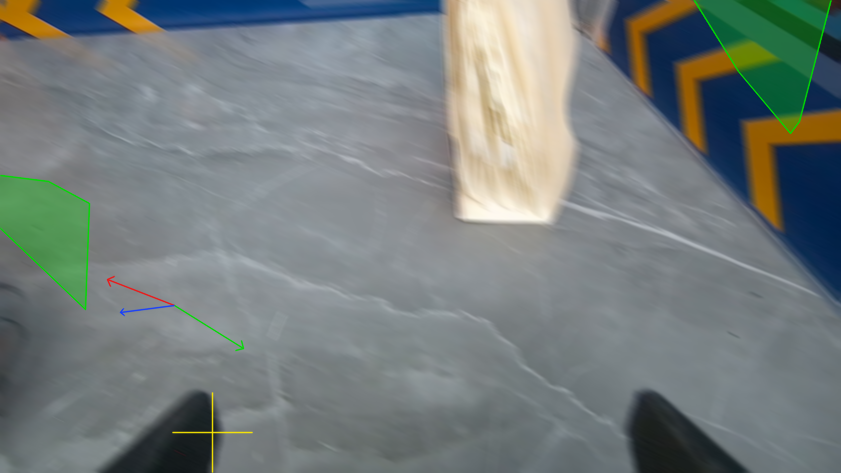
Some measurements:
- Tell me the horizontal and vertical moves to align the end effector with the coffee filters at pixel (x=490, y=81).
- 3.3 cm to the right, then 3.7 cm up.
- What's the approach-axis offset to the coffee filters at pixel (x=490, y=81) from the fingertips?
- Approximately 14.3 cm.
